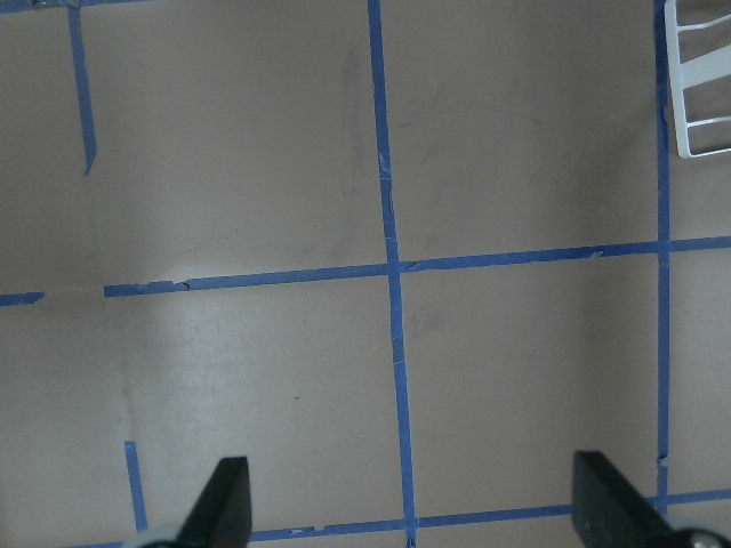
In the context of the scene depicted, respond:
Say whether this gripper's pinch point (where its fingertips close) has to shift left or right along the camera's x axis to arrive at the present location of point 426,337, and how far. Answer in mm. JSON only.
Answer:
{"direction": "right", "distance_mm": 38}

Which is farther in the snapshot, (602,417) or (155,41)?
(602,417)

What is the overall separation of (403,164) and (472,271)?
110mm

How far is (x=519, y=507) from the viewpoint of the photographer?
0.49 meters

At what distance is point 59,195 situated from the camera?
0.45 m

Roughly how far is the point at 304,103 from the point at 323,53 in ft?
0.14

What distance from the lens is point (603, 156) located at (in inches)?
17.85

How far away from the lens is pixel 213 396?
472mm

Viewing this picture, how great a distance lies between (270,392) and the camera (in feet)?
1.55

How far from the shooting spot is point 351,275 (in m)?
0.46

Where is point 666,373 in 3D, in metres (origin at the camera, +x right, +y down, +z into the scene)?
(0.269, 0.094, 0.481)

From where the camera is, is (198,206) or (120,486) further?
(120,486)

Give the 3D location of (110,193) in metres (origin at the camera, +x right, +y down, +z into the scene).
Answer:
(-0.221, -0.065, 0.446)

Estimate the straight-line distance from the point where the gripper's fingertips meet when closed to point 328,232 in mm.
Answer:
314

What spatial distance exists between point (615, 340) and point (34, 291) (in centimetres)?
51.3

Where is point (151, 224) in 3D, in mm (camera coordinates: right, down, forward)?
(-188, -39, 450)

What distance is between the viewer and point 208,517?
114mm

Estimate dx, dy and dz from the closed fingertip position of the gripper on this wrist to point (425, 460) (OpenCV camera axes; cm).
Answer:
(3.8, 11.5, 32.6)

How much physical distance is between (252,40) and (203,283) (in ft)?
0.68

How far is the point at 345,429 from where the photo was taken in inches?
18.87

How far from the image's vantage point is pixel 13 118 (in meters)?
0.44

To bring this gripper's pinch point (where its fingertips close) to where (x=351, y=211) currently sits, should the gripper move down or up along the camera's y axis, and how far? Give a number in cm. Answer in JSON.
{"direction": "up", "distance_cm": 11.1}

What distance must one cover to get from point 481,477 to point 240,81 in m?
0.41

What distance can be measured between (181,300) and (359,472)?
22.3 centimetres
